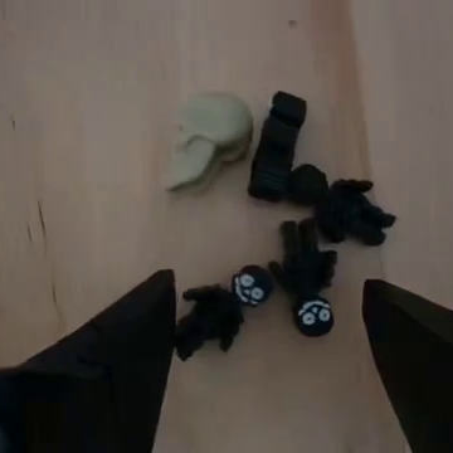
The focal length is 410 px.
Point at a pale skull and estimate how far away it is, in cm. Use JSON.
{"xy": [208, 139], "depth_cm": 12.0}
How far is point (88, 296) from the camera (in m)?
0.127
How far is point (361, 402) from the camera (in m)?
0.130
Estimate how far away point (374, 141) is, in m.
0.140
